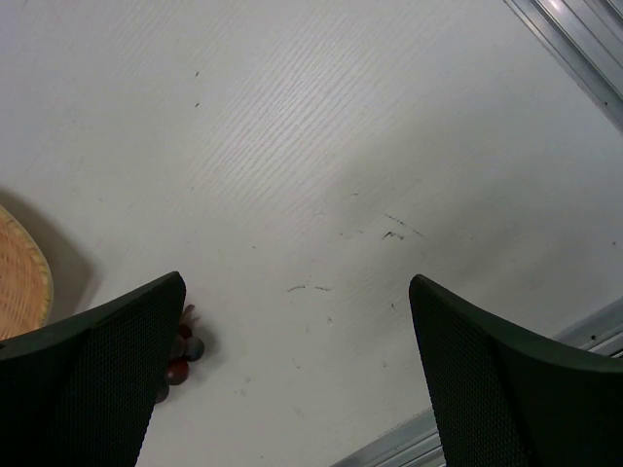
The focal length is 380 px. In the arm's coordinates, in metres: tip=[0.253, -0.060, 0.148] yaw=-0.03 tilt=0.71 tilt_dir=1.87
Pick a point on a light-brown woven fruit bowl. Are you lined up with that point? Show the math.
Light-brown woven fruit bowl: pixel (26, 289)
Where the gripper would land if lowered vertically: (353, 222)
Offset right in the picture ≈ -0.313 m
Offset up in the picture ≈ -0.081 m
Picture right, in the arm's axes = (cos(yaw), sin(yaw)) = (cos(-0.03), sin(-0.03)) = (1.000, -0.030)
Picture up, in the arm's axes = (-sin(yaw), cos(yaw)) = (0.030, 1.000)
Move = offset right × picture right + offset up × picture up = -0.313 × (1.000, -0.030) + (-0.081) × (0.030, 1.000) = (-0.315, -0.072) m
New position = tip + move = (0.253, -0.060) + (-0.315, -0.072) = (-0.062, -0.132) m
Distance to move = √((-0.315)² + (-0.072)²) = 0.323 m
Lined up (within 0.02 m)? 0.323 ≥ 0.02, so no
